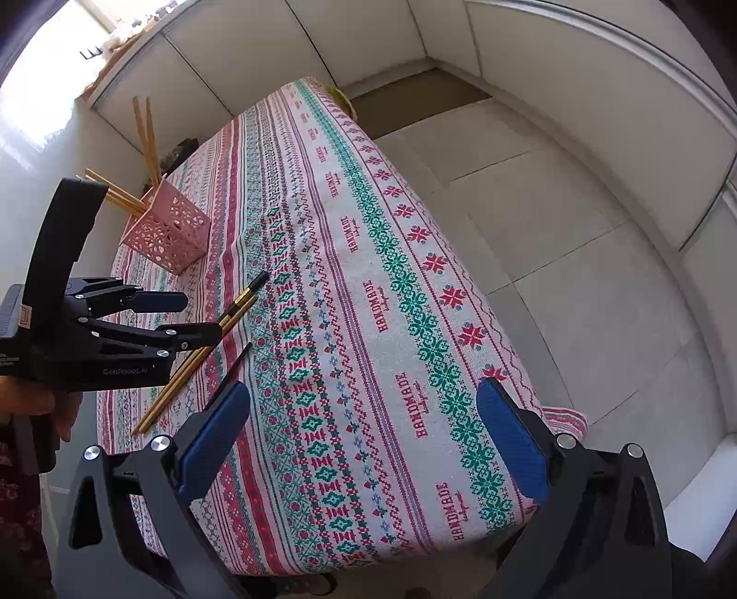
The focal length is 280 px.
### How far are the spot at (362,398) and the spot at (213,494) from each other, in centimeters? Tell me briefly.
The spot at (213,494) lies at a distance from the spot at (362,398) of about 16.9 centimeters.

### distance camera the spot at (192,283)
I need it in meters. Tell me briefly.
The spot at (192,283) has a depth from the camera of 0.306 meters.

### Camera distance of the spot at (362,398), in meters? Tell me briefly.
The distance between the lens and the spot at (362,398) is 0.173 meters.

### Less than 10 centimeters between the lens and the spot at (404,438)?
No

